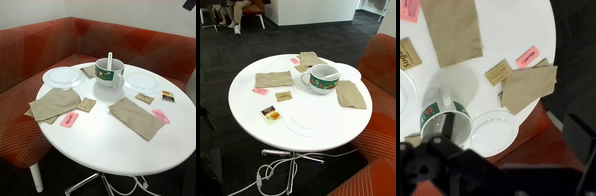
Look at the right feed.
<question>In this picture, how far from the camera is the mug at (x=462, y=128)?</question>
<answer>0.489 meters</answer>
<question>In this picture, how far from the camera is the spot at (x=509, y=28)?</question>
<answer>0.464 meters</answer>
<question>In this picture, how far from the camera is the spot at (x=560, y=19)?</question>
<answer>1.382 meters</answer>
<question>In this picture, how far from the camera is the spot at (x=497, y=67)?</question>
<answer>0.499 meters</answer>
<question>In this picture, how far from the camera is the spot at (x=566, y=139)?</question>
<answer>0.162 meters</answer>
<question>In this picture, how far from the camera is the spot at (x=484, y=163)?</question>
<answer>0.089 meters</answer>
